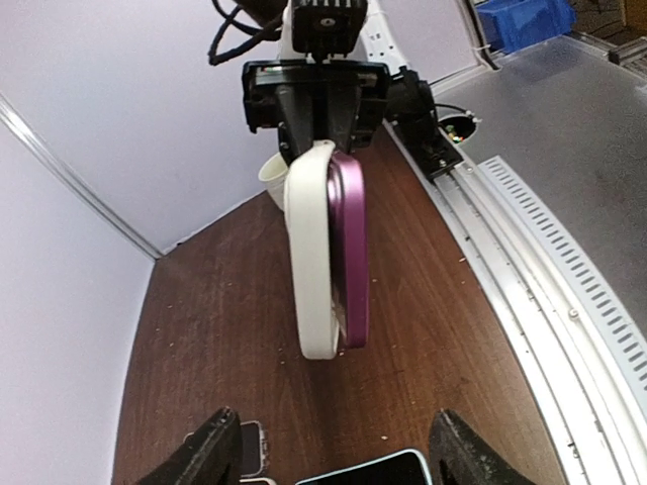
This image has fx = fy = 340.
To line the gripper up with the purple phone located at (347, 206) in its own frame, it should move 3 millimeters right and 58 millimeters up.
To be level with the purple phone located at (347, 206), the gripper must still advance 35 millimeters.
